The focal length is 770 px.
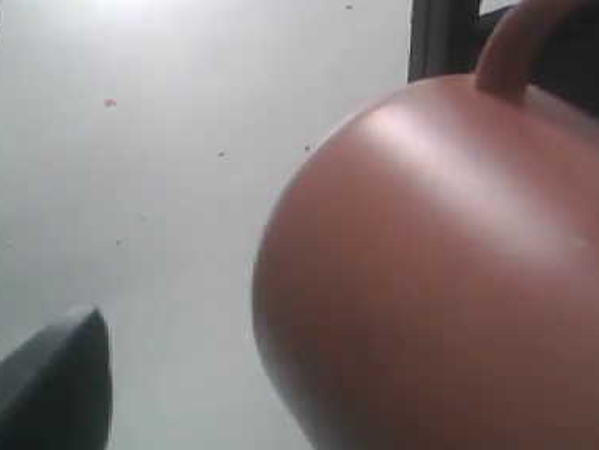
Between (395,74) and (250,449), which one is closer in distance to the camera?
(250,449)

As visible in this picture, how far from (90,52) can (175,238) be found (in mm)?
156

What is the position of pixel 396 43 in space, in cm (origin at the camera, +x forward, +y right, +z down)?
(46.0, 5.9, -11.0)

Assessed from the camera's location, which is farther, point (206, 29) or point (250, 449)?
point (206, 29)

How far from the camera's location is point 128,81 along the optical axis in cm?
45.8

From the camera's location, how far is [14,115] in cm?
44.7

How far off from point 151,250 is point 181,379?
7.1 cm

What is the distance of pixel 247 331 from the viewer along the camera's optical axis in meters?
0.359

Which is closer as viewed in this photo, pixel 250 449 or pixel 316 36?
pixel 250 449

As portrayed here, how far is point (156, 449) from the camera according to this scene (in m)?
0.331

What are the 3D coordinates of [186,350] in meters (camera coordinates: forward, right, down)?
(0.356, -0.051, 0.056)

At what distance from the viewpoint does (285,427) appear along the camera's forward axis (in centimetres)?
33.1

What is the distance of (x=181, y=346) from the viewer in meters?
0.357

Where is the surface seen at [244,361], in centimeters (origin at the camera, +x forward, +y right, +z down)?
(35.1, -2.4, 6.0)

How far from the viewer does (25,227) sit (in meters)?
0.401

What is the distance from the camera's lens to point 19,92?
0.458 m

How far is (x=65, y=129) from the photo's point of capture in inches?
17.25

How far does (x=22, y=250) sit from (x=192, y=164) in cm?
9.5

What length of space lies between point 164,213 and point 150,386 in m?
0.093

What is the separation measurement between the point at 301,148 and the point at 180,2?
15.3 cm

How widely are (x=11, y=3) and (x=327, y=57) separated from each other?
21.3 centimetres
